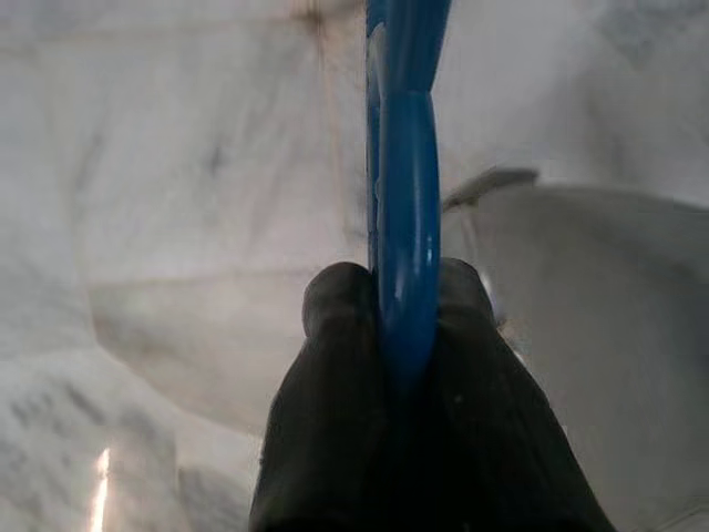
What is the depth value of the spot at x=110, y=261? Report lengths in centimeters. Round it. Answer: 58 centimeters
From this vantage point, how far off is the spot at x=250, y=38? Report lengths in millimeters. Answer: 526 millimeters
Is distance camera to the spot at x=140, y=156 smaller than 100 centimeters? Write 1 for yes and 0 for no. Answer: 1
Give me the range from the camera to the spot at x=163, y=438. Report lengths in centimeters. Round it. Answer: 63 centimeters
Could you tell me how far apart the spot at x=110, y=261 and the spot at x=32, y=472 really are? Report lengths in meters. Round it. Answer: 0.33 meters
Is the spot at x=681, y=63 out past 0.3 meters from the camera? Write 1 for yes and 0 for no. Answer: 1
